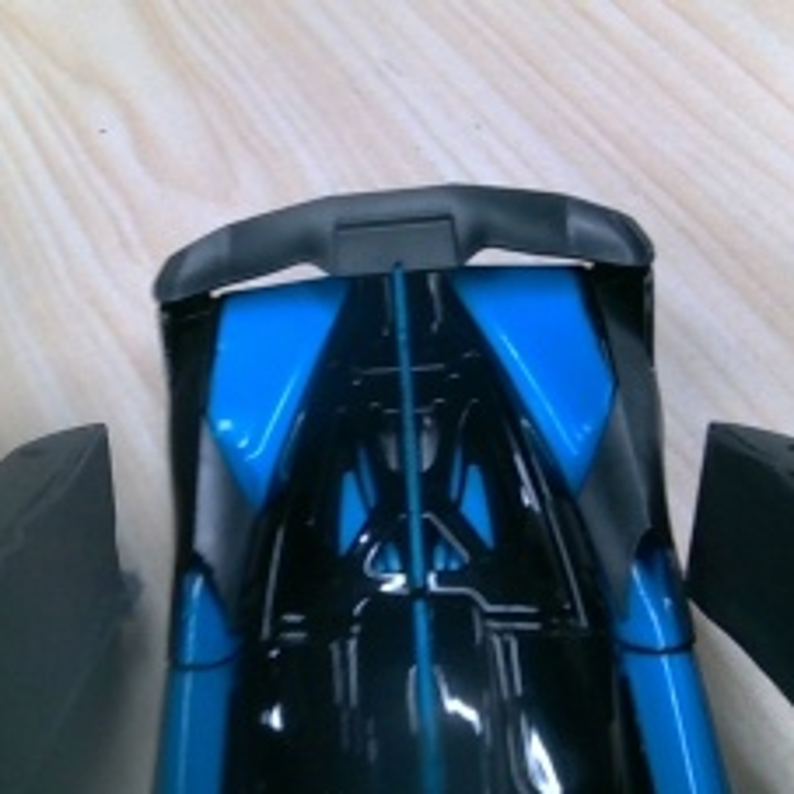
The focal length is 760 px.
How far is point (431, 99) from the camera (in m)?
0.167
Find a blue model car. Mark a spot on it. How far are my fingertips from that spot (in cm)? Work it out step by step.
Where the fingertips would meet: at (394, 463), depth ≈ 11.2 cm
Blue model car: at (435, 680), depth ≈ 7.2 cm
Ahead = object depth − fingertip depth = 7.2 − 11.2 = -4.0 cm
Right of the fingertips ≈ 0.1 cm
Down from the fingertips ≈ 1.8 cm
Total distance = √(ahead² + right² + down²) = √((-4.0)² + 0.1² + 1.8²) = 4.4 cm
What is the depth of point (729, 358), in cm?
12.9
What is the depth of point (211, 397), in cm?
9.6
